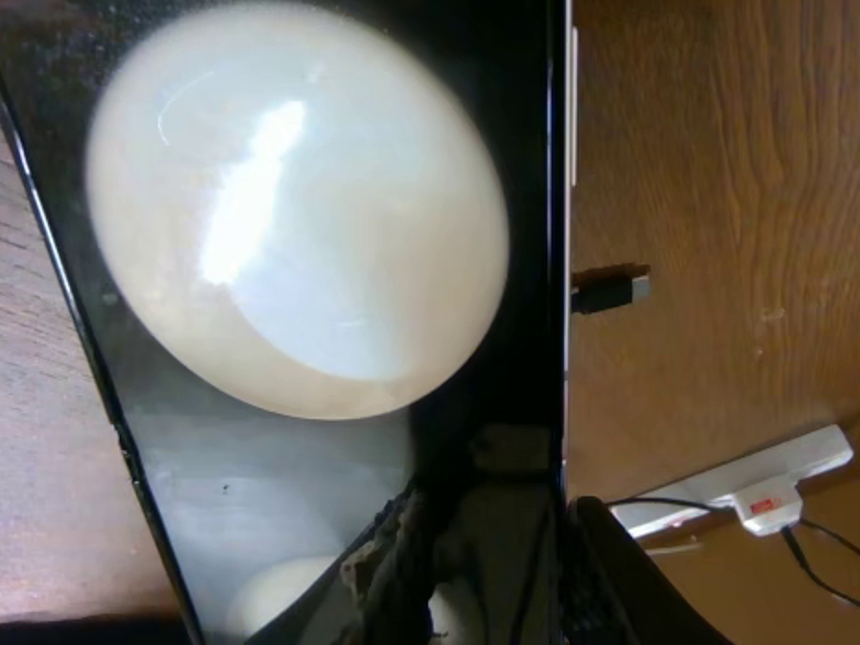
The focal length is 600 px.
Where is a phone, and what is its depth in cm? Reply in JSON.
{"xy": [272, 489], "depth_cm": 9.2}
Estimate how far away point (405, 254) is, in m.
0.075
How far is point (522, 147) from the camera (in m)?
0.070
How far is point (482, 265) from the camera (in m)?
0.076
